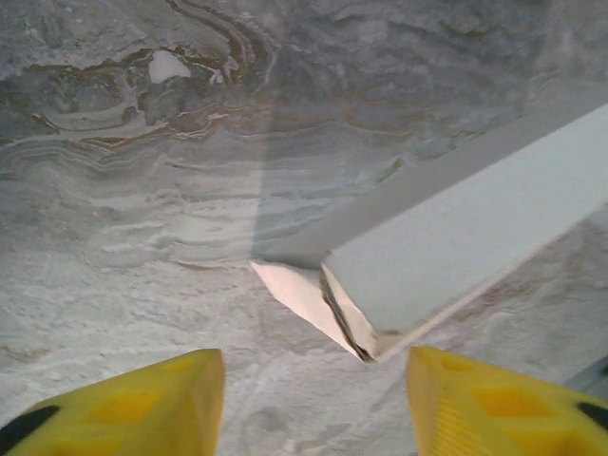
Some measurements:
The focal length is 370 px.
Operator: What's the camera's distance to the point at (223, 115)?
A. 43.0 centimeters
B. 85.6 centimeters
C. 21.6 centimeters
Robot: C. 21.6 centimeters
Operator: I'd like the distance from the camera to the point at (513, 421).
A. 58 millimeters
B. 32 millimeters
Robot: A. 58 millimeters
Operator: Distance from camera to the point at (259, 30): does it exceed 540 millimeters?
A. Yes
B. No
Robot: B. No
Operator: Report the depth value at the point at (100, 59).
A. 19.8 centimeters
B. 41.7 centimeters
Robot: A. 19.8 centimeters
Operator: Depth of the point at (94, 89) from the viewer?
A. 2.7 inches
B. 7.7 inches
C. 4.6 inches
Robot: B. 7.7 inches
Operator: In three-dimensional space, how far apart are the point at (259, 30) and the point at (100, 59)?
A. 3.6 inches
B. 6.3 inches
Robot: A. 3.6 inches
